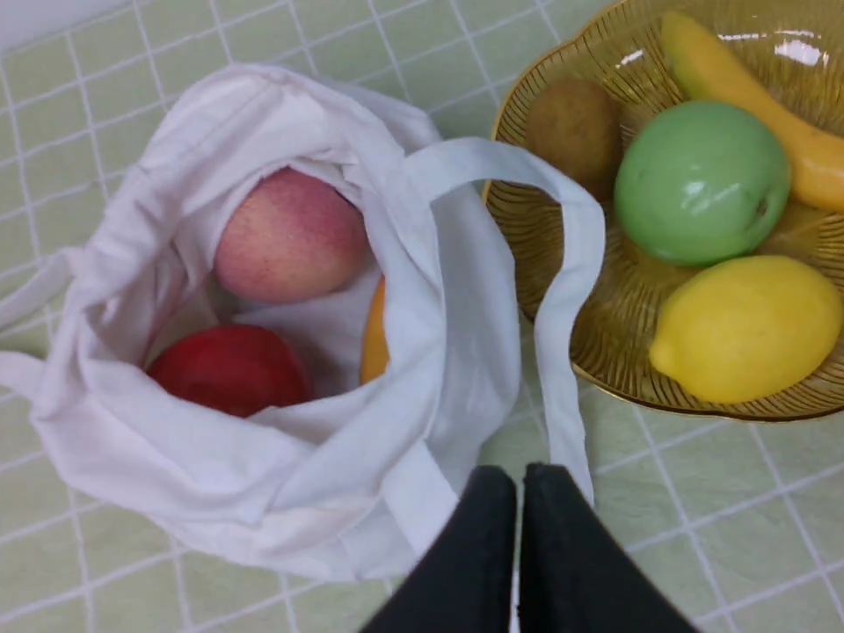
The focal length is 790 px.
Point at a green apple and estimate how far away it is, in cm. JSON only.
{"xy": [699, 179], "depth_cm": 35.5}
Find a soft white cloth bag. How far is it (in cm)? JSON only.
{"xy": [286, 474], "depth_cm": 28.3}
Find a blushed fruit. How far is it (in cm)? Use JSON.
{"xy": [291, 235], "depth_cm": 37.4}
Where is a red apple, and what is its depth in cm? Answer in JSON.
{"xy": [230, 367], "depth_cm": 34.6}
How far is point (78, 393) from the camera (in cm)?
32.3
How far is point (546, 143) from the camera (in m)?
0.406
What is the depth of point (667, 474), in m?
0.382
